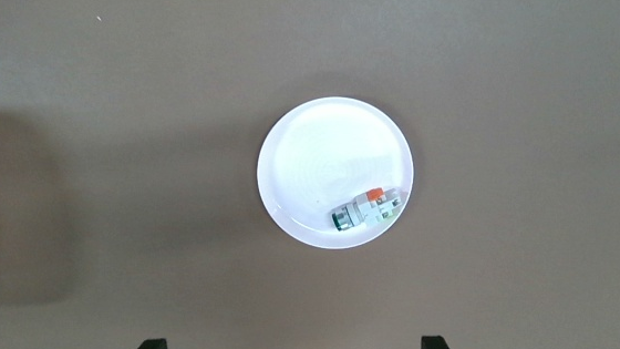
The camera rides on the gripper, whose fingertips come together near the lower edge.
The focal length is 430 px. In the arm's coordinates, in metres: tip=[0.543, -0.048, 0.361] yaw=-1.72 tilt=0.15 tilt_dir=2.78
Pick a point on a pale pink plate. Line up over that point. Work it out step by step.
Pale pink plate: at (321, 161)
Going straight down, the gripper lands at: (321, 159)
Gap right in the image ≈ 0.000 m
Gap up in the image ≈ -0.003 m
Image right, in the arm's axes = (cos(yaw), sin(yaw)) = (cos(-1.72), sin(-1.72)) = (-0.149, -0.989)
Image up, in the arm's axes = (-sin(yaw), cos(yaw)) = (0.989, -0.149)
Move = gap right * image right + gap up * image up = 0.000 * (-0.149, -0.989) + (-0.003) * (0.989, -0.149) = (-0.003, 0.000) m
Target = tip + move = (0.543, -0.048) + (-0.003, 0.000) = (0.540, -0.048) m
Length of the move = sqrt((-0.003)^2 + 0.000^2) = 0.003 m
Already lined up (within 0.02 m)? 0.003 < 0.02, so yes
